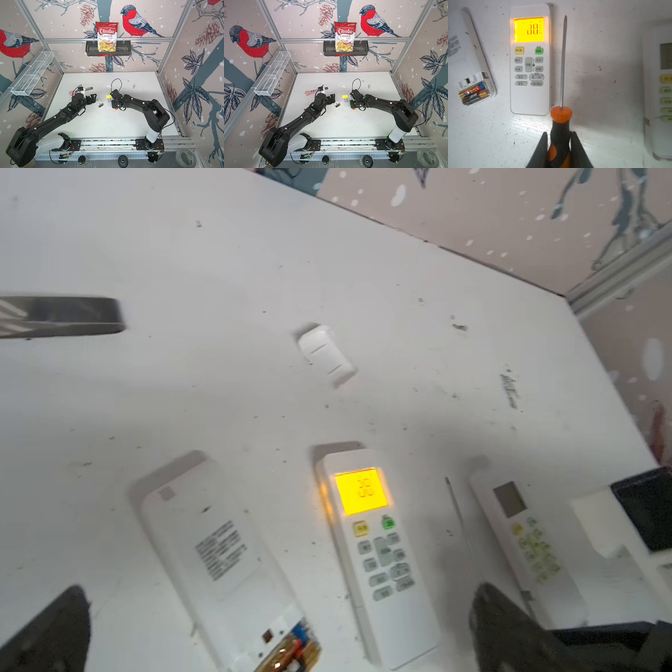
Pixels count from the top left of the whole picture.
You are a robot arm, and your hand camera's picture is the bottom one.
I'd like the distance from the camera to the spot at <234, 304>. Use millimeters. Around 320 mm
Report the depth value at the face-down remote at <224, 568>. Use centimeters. Around 21.9 cm
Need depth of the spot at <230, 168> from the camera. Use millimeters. Around 391 mm
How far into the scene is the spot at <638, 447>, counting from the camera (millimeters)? Around 631 mm
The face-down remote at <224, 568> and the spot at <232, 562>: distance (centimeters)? Around 0.6 cm
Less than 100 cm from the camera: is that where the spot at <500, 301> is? Yes
